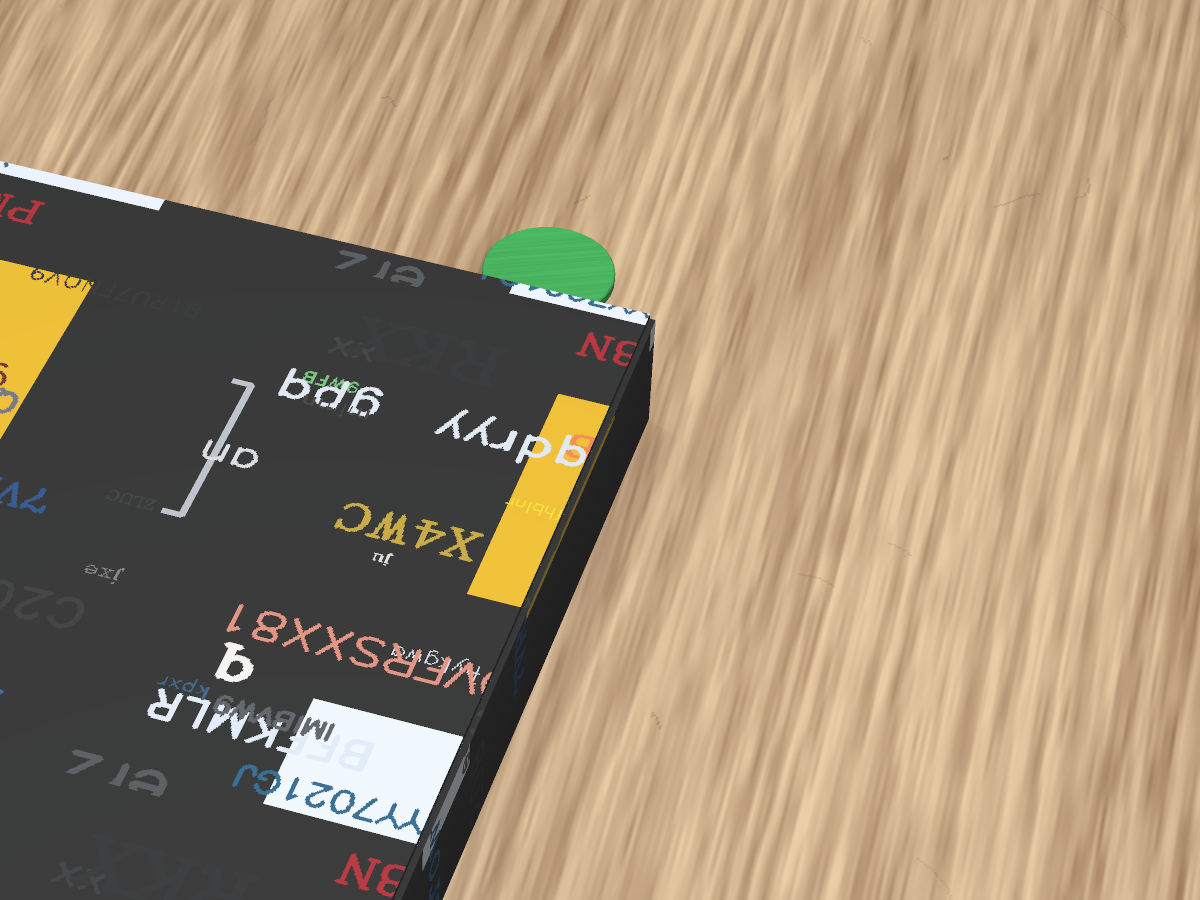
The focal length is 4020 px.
1. From the camera, how far is the coin seen at (553, 262)? [cm]
68.3 centimetres or so.
2. From the camera, how far is pixel (228, 242)? [cm]
65.1 centimetres, roughly.
3. Depth reading at pixel (124, 539)? [cm]
Somewhere near 60.3 centimetres.
4. What is the Euclidean distance between pixel (987, 478) and the coin seen at (553, 262)? [cm]
~8.5 centimetres
5. Please tell me the depth of pixel (1115, 567) as seen from the camera. [cm]
Approximately 64.0 centimetres.
6. How far from the camera would you say pixel (968, 816) is? [cm]
Estimated at 60.1 centimetres.
7. Pixel (1038, 324) to pixel (968, 816), how far? [cm]
They're about 11.1 centimetres apart.
